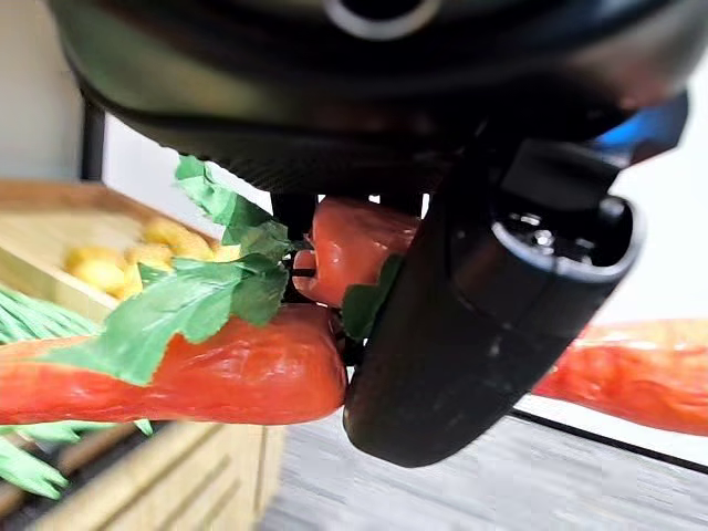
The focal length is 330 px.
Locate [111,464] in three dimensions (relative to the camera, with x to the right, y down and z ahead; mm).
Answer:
(-219, 156, 284)

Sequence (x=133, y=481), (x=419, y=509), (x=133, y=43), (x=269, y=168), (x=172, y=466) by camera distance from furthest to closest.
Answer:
1. (x=419, y=509)
2. (x=172, y=466)
3. (x=133, y=481)
4. (x=269, y=168)
5. (x=133, y=43)

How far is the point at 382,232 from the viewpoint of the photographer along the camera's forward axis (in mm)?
73

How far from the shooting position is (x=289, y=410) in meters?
0.09

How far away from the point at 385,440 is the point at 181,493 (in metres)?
0.51

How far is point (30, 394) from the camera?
0.09 meters

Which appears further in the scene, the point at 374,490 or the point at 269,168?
the point at 374,490

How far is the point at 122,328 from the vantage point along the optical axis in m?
0.08

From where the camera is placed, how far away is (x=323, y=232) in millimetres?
77

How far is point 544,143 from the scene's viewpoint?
1.82 inches

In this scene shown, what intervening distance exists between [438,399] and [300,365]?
3.6cm

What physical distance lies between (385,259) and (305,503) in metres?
1.04

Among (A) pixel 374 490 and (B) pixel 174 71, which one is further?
(A) pixel 374 490

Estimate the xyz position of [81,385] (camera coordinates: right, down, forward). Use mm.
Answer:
(-78, 29, 91)

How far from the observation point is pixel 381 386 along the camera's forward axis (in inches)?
2.73

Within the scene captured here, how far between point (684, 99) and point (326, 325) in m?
0.08

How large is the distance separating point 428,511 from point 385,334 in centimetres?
112.1

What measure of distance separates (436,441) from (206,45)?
0.08 meters

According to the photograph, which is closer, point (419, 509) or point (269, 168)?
point (269, 168)

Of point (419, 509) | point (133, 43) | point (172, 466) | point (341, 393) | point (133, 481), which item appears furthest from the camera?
point (419, 509)

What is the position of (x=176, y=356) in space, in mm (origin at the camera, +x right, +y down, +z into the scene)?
(-51, 20, 89)

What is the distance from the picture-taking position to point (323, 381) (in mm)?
84

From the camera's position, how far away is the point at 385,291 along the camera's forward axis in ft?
0.24
